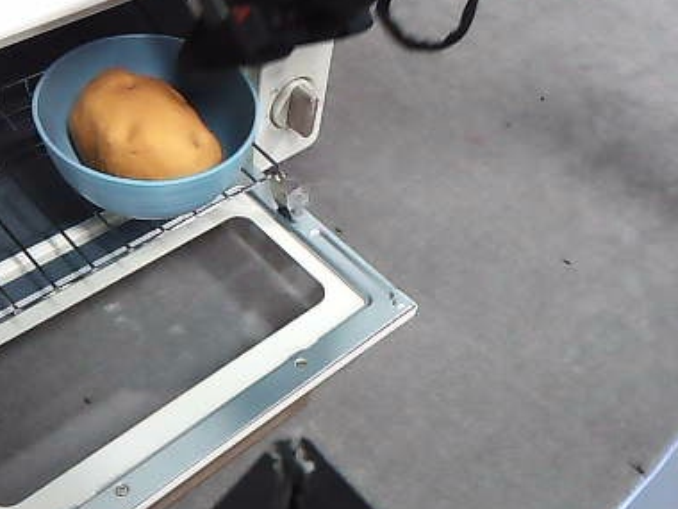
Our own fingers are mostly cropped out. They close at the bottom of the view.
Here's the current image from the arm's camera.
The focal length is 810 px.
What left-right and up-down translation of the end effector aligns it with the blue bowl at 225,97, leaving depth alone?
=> left 4.0 centimeters and up 1.7 centimeters
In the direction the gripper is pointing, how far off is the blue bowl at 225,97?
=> around 38.6 centimeters
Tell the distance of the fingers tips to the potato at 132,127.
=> around 34.4 centimeters
